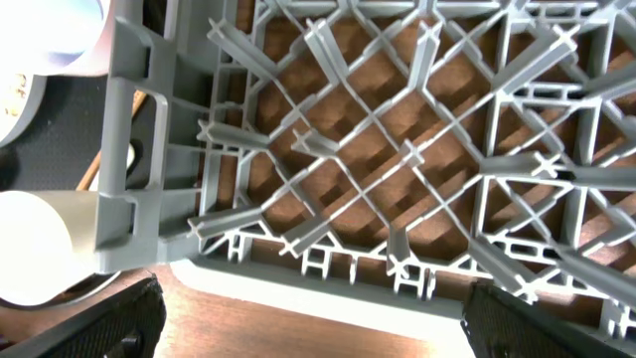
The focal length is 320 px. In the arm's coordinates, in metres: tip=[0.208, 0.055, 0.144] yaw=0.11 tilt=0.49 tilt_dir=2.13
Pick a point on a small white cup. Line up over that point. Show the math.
Small white cup: pixel (40, 248)
Spot straight below the gripper: (361, 226)
Offset right in the picture: about -0.197 m
Offset up in the picture: about -0.009 m
Picture right, in the arm's axes = (cos(yaw), sin(yaw)) = (cos(0.11), sin(0.11)) = (0.994, 0.110)
Picture up, in the arm's axes = (-sin(yaw), cos(yaw)) = (-0.110, 0.994)
Move = offset right * picture right + offset up * picture up = -0.197 * (0.994, 0.110) + (-0.009) * (-0.110, 0.994) = (-0.195, -0.031) m
Goal = tip + move = (0.208, 0.055) + (-0.195, -0.031) = (0.013, 0.024) m
Distance to move = sqrt((-0.195)^2 + (-0.031)^2) = 0.197 m
Lined up before the move (within 0.02 m)? 0.197 >= 0.02, so no
